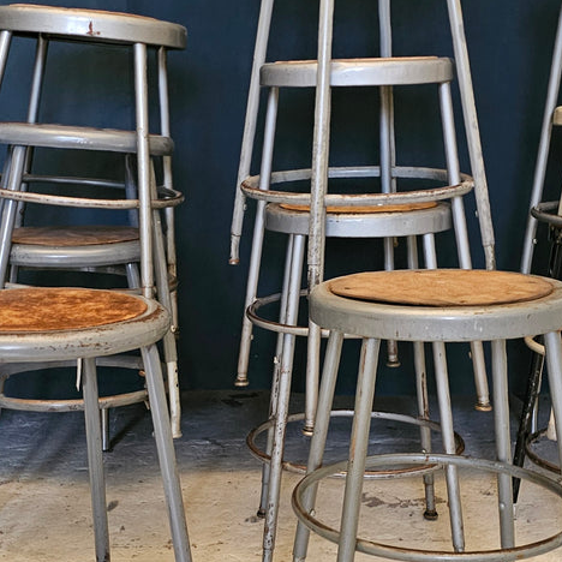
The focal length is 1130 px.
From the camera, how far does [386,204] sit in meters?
2.14

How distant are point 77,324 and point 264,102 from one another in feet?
5.38

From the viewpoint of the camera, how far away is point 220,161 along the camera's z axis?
9.67 ft

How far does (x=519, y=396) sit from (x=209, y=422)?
884mm

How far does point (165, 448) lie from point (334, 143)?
1.53m

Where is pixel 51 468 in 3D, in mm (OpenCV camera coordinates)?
(-585, 478, 2870)

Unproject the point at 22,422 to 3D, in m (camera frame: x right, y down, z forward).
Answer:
(-0.75, 0.41, 3.26)

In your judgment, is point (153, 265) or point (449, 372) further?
point (449, 372)

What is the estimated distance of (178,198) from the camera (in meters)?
2.38

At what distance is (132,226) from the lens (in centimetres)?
270

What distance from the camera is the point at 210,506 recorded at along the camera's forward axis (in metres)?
2.62

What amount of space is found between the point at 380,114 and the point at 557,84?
1.48 ft

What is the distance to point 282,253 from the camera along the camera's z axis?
304 centimetres

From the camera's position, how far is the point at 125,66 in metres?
2.92

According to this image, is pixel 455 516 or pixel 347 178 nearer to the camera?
pixel 455 516

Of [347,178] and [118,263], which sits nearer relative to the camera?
[118,263]

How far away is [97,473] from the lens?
176 centimetres

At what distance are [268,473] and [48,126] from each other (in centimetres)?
86

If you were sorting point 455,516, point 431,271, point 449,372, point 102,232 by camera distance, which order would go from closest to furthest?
1. point 431,271
2. point 455,516
3. point 102,232
4. point 449,372

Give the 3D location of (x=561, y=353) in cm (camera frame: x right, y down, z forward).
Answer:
(38, 10, 156)

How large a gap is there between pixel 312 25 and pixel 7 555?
150 cm

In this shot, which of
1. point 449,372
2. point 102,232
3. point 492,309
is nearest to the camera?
point 492,309

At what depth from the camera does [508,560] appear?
161cm
